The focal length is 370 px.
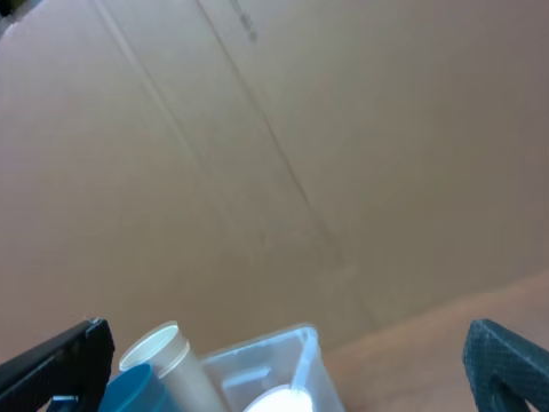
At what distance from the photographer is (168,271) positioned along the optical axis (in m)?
0.71

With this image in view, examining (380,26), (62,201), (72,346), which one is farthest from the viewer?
(62,201)

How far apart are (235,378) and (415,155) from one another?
16.78 inches

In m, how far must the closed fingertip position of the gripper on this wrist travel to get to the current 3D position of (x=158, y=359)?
0.46

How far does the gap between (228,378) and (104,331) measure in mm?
499

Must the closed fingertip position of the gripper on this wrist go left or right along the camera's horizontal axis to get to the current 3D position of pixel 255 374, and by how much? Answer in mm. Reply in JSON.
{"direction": "left", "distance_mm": 28}

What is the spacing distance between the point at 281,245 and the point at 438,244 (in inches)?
10.14

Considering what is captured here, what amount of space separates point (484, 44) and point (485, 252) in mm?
310

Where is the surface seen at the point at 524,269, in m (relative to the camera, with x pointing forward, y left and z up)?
(0.571, -0.394, -0.100)

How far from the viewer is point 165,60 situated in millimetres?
602

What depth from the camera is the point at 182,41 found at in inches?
23.17

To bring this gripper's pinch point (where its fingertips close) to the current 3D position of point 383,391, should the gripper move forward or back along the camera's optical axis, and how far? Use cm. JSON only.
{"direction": "forward", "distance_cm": 41.2}

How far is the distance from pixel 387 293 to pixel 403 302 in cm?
3.1

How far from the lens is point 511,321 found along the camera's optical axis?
496 mm

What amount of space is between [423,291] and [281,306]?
24.8 centimetres

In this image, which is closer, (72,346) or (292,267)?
(72,346)

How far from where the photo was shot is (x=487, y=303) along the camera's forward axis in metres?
0.55

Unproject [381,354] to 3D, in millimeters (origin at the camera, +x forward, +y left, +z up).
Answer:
(580, -169, -234)

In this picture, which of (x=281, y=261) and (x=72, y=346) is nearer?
(x=72, y=346)

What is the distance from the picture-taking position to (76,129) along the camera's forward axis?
26.38 inches

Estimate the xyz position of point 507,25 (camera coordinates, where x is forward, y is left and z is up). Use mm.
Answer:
(490, -317, 245)

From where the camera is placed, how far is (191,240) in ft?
2.23

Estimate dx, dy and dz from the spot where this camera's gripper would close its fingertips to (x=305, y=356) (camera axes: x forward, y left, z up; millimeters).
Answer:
(343, -35, -143)

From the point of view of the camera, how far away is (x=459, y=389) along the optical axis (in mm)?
443

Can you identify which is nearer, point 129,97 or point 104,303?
point 129,97

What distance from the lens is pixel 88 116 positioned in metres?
0.66

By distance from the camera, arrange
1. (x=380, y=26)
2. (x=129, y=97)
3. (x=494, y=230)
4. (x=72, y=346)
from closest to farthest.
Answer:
(x=72, y=346) < (x=380, y=26) < (x=494, y=230) < (x=129, y=97)
